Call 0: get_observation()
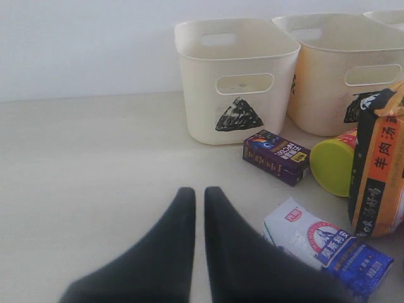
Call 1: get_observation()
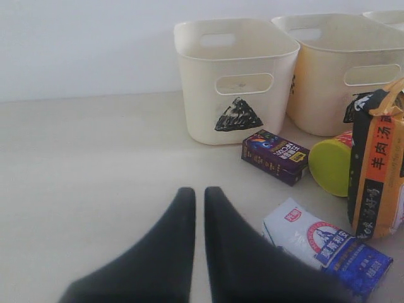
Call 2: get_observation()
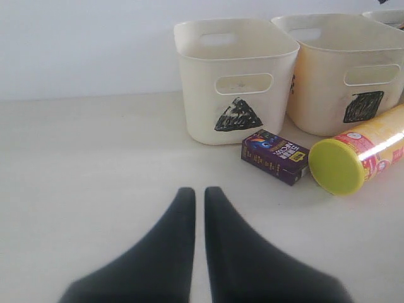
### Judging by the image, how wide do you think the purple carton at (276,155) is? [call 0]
~54 millimeters

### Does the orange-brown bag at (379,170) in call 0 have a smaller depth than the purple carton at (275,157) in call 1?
yes

